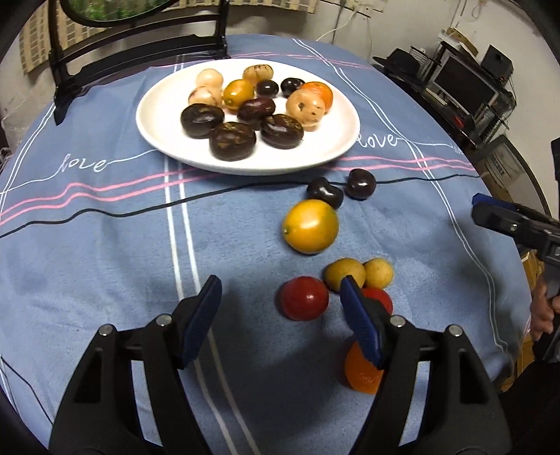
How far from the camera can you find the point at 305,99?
205mm

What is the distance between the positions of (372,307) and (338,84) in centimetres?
37.5

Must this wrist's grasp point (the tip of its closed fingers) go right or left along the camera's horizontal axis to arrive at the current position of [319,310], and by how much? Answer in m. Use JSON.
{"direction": "right", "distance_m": 0.025}

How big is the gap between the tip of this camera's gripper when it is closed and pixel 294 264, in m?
0.03

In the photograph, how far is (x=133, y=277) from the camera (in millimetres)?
125

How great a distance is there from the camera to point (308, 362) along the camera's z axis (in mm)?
120

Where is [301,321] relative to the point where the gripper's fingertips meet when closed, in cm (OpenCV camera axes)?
(1.6, 3.4, 0.6)

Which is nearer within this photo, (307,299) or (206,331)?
(206,331)

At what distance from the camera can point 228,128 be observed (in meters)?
0.17

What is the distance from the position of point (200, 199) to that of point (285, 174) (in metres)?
0.08

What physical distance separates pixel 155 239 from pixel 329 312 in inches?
5.53

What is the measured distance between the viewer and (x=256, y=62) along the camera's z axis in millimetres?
271

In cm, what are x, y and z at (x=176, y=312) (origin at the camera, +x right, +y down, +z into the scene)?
(-4.4, 3.9, 7.9)

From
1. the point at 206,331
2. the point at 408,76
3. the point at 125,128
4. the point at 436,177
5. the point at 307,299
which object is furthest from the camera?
the point at 408,76

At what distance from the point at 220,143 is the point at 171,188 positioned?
5.7 cm

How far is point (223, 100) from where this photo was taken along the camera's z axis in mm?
216

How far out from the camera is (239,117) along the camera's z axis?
198 mm

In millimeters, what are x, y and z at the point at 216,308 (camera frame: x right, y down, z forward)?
(-33, 45, 102)

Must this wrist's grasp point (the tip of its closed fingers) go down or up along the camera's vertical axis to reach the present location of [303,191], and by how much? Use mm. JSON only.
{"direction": "up", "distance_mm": 62}

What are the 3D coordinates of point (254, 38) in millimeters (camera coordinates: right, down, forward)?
(-66, -483, 409)

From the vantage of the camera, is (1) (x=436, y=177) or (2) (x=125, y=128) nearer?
(2) (x=125, y=128)

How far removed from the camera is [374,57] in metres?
0.90

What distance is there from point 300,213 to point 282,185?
2.21 inches

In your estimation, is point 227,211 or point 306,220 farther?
point 227,211

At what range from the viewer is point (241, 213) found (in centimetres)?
17.1

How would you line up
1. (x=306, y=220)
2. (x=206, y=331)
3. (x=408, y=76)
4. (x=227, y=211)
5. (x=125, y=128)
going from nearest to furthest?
(x=206, y=331) < (x=306, y=220) < (x=227, y=211) < (x=125, y=128) < (x=408, y=76)
